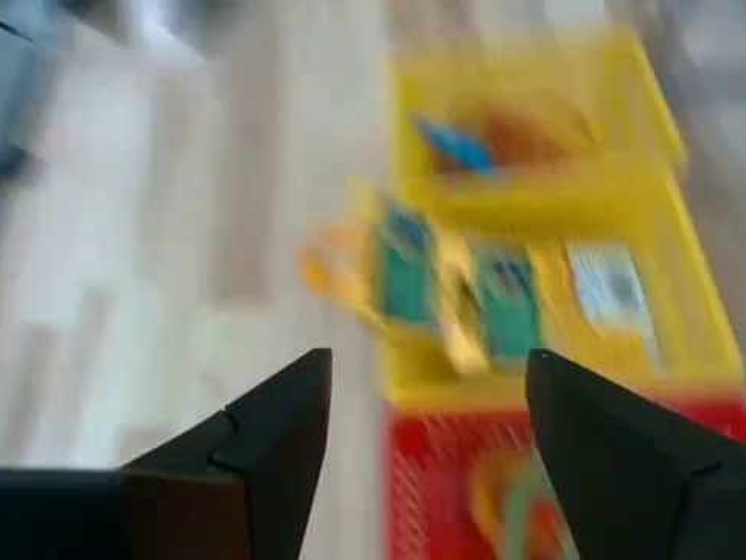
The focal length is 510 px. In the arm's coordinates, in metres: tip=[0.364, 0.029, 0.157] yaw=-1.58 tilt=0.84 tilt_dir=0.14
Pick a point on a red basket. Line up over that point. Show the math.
Red basket: at (437, 442)
Spot straight below the gripper: (451, 464)
Gap right in the picture ≈ -0.005 m
Gap up in the picture ≈ 0.009 m
Picture right, in the arm's axes = (cos(yaw), sin(yaw)) = (cos(-1.58), sin(-1.58)) = (-0.009, -1.000)
Picture up, in the arm's axes = (-sin(yaw), cos(yaw)) = (1.000, -0.009)
Move = gap right * picture right + gap up * picture up = -0.005 * (-0.009, -1.000) + 0.009 * (1.000, -0.009) = (0.009, 0.005) m
New position = tip + move = (0.364, 0.029) + (0.009, 0.005) = (0.373, 0.034) m
Distance to move = sqrt(0.009^2 + 0.005^2) = 0.010 m
Lined up before the move (within 0.02 m)? 0.010 < 0.02, so yes
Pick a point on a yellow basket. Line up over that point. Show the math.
Yellow basket: at (586, 72)
Spot straight below the gripper: (451, 464)
Gap right in the picture ≈ 0.103 m
Gap up in the picture ≈ 0.243 m
Picture right, in the arm's axes = (cos(yaw), sin(yaw)) = (cos(-1.58), sin(-1.58)) = (-0.009, -1.000)
Picture up, in the arm's axes = (-sin(yaw), cos(yaw)) = (1.000, -0.009)
Move = gap right * picture right + gap up * picture up = 0.103 * (-0.009, -1.000) + 0.243 * (1.000, -0.009) = (0.242, -0.105) m
New position = tip + move = (0.364, 0.029) + (0.242, -0.105) = (0.606, -0.076) m
Distance to move = sqrt(0.242^2 + (-0.105)^2) = 0.264 m
Lined up before the move (within 0.02 m)? 0.264 >= 0.02, so no
